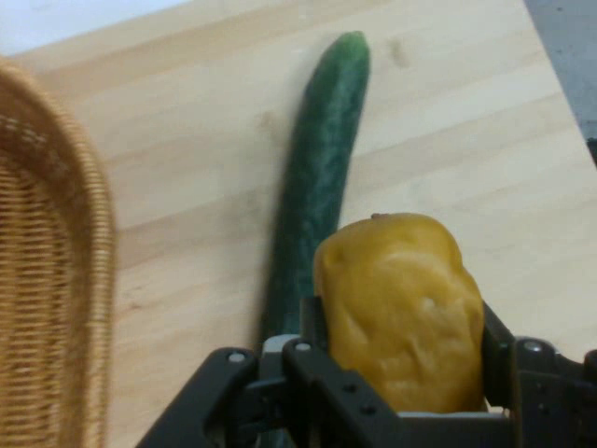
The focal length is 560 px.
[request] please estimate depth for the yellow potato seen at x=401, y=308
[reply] 14.5 cm
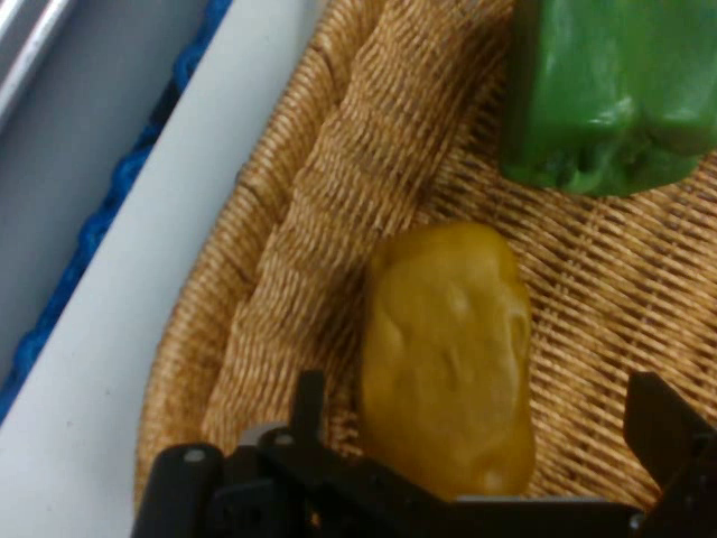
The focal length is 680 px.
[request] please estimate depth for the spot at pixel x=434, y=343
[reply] 20.5 cm
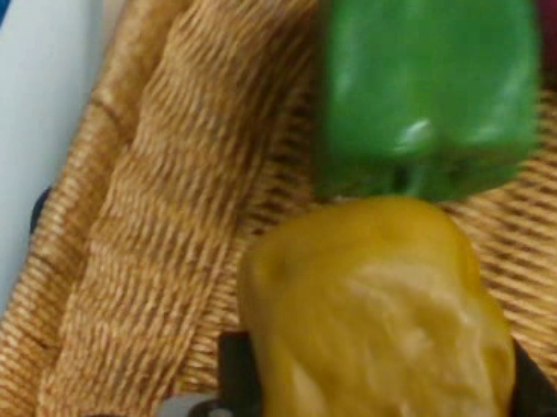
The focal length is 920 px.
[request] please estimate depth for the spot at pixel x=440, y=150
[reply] 26.5 cm
